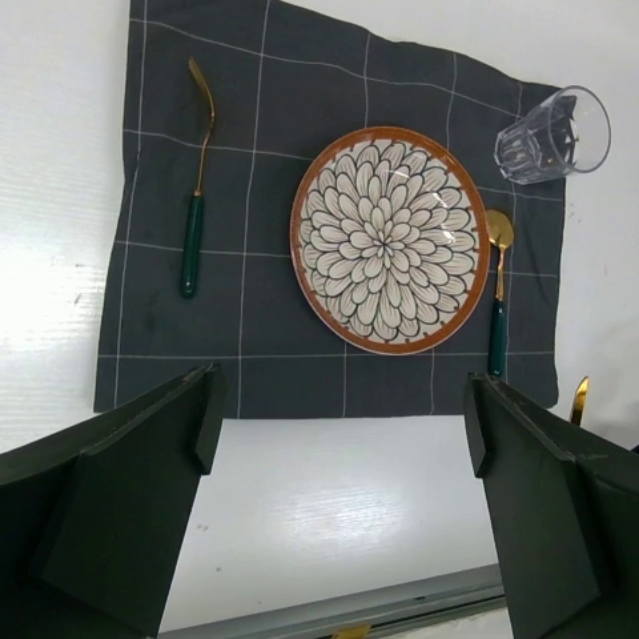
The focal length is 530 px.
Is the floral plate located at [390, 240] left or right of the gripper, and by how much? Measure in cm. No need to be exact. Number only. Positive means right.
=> +3
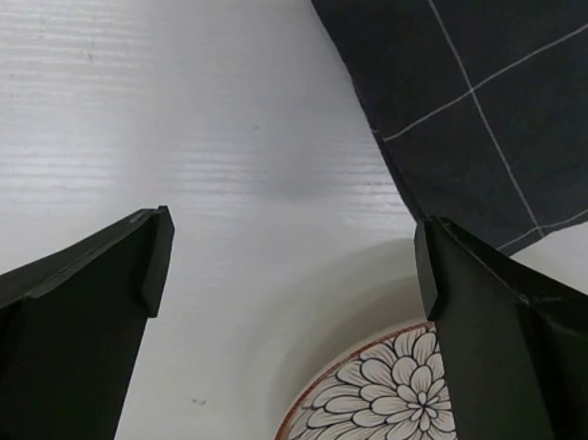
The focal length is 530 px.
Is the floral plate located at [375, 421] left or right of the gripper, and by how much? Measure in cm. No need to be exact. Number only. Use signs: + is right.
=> +5
